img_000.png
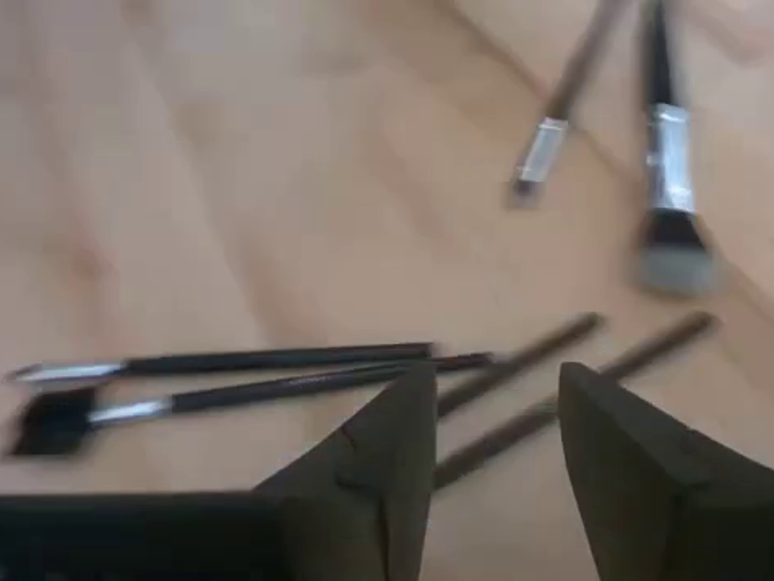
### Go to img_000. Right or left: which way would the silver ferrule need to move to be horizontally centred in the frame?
left

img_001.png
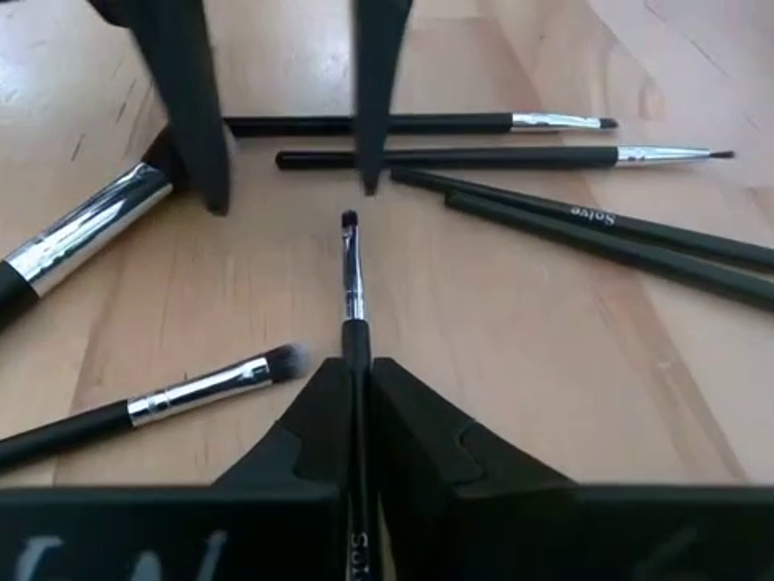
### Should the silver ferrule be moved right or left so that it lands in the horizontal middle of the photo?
right

